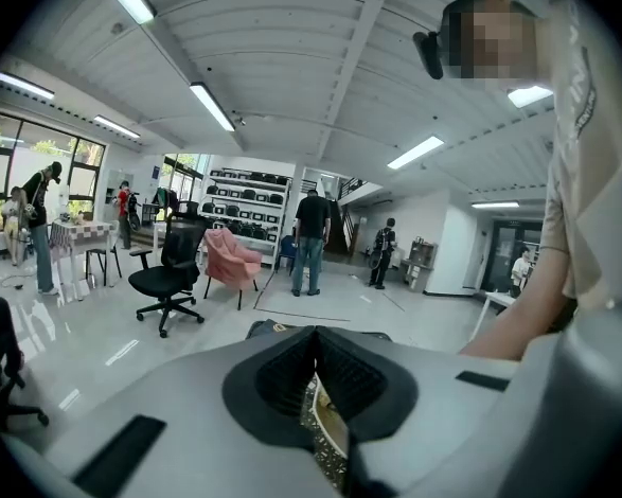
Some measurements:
Query: How far is the spot at (287,119) from where the picture was taken? A rough figure will do. Tell me briefly.
Result: Somewhere near 206 cm.
Query: How far is the spot at (208,285) from where the picture was taken? A rough figure will do. Tell me briefly.
Result: Somewhere near 183 cm.
Query: How far is the spot at (287,110) from where the picture was taken? A rough figure will do. Tell me briefly.
Result: Somewhere near 207 cm.
Query: How far is the spot at (202,126) from where the picture was taken? A rough figure will do. Tell me briefly.
Result: Somewhere near 252 cm.
Query: How far is the spot at (352,139) from where the picture was taken? A rough figure will do. Tell me briefly.
Result: Somewhere near 259 cm.
